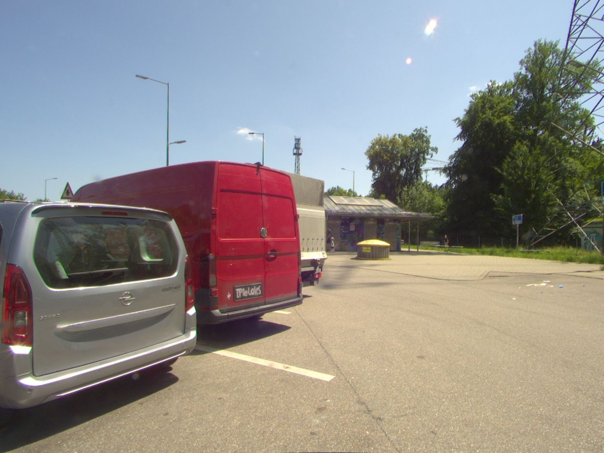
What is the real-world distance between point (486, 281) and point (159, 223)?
1135 centimetres

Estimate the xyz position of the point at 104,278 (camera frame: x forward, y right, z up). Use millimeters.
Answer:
(3239, -1669, -424)

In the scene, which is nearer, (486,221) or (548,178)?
(548,178)

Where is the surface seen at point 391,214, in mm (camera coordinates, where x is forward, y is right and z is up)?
(28289, 6908, 874)

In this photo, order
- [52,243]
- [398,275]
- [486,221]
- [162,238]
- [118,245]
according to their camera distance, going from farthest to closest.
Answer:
[486,221], [398,275], [162,238], [118,245], [52,243]

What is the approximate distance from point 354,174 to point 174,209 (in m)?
59.0

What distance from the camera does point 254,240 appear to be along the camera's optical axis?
5412mm

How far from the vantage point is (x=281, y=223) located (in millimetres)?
5892

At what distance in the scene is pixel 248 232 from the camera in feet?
17.6

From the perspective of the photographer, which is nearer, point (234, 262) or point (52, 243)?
point (52, 243)

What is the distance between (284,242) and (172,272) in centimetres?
225

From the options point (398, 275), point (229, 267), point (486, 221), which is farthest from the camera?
point (486, 221)

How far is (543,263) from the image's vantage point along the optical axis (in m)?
19.0

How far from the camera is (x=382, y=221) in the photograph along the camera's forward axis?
29.8 metres

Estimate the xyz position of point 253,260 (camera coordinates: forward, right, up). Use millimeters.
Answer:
(5413, -688, -476)

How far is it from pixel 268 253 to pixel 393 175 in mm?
60973

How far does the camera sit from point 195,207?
5213mm

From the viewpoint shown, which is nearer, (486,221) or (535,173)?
(535,173)

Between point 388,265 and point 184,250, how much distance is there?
15.0m

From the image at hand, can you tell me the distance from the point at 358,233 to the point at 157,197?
2466cm

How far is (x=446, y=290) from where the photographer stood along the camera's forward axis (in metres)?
10.1

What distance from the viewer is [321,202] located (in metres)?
9.57

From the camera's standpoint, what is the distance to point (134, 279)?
355cm
